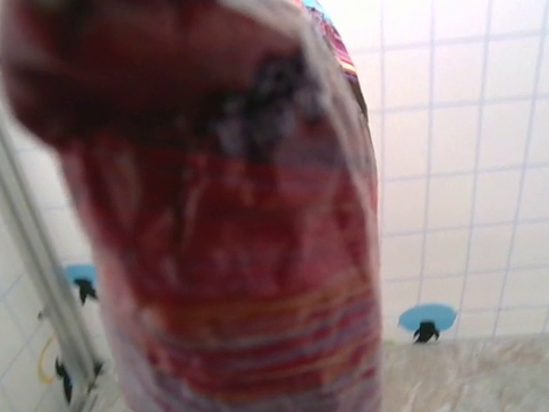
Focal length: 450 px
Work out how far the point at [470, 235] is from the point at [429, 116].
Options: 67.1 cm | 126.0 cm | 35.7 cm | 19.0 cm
19.0 cm
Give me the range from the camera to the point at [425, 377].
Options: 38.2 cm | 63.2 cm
63.2 cm
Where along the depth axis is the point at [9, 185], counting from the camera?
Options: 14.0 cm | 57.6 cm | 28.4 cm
57.6 cm
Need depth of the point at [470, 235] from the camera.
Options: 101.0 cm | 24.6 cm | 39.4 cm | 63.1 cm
63.1 cm
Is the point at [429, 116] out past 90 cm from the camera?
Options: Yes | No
No
